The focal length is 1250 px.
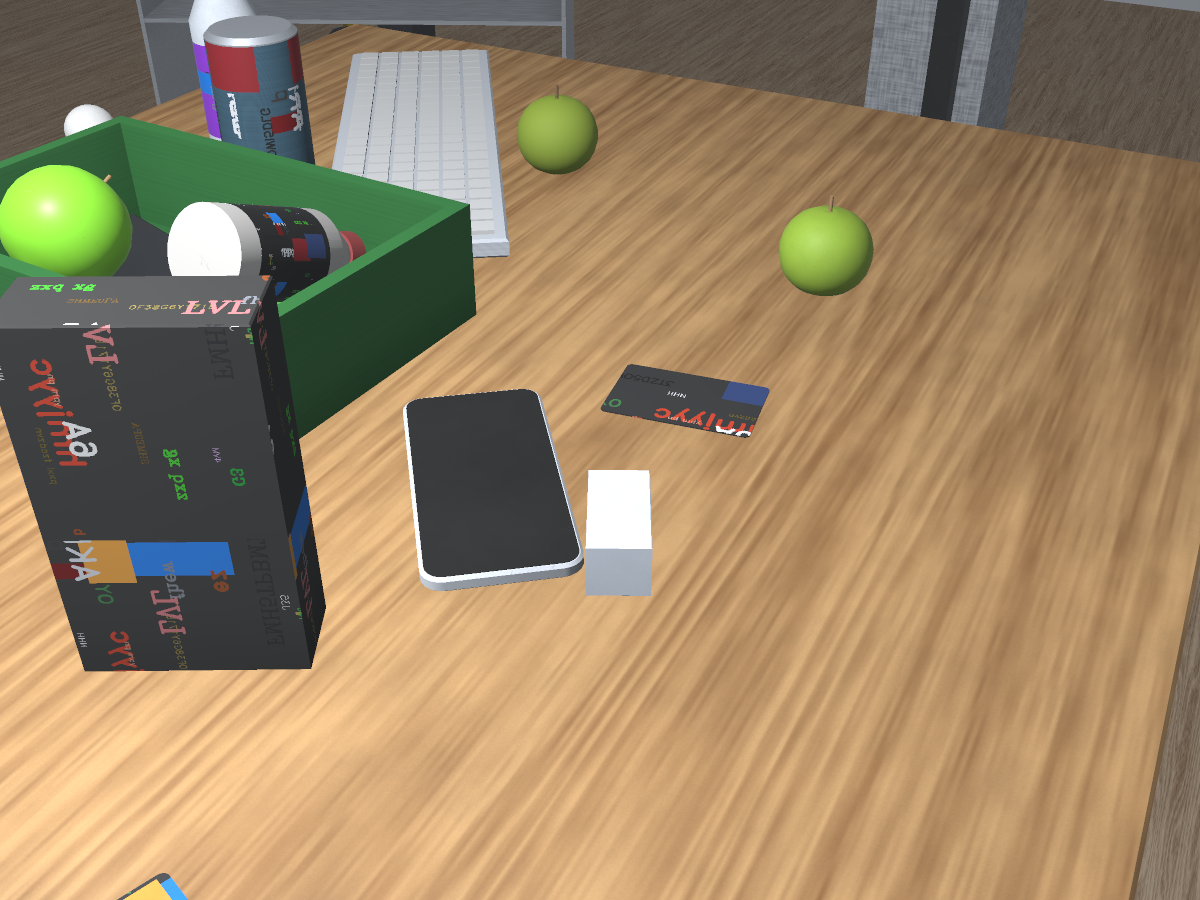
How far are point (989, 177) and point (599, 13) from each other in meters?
3.62

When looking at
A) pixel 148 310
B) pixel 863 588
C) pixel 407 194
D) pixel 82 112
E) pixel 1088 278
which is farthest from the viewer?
pixel 82 112

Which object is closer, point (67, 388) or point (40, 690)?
point (67, 388)

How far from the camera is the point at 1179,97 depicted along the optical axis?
363.5 cm

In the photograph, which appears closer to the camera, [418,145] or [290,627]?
[290,627]

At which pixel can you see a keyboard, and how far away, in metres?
(428, 132), 1.015 metres

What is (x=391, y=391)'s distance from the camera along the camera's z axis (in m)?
0.72

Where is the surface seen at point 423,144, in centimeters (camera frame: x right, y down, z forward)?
(-14.0, -24.3, 99.3)

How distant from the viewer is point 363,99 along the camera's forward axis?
1.08 metres

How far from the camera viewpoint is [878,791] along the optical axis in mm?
479

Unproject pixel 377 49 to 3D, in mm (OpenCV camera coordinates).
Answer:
(-224, -403, 1255)

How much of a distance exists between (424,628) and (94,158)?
1.615ft

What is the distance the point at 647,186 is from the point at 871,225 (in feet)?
0.58

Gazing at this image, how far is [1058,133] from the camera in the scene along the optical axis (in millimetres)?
3389

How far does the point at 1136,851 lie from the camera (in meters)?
0.46

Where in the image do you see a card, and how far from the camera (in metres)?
(687, 400), 0.709 metres

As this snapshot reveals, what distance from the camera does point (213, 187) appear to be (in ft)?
2.79

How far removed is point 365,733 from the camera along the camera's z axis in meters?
0.50

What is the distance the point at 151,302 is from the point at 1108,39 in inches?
168.96
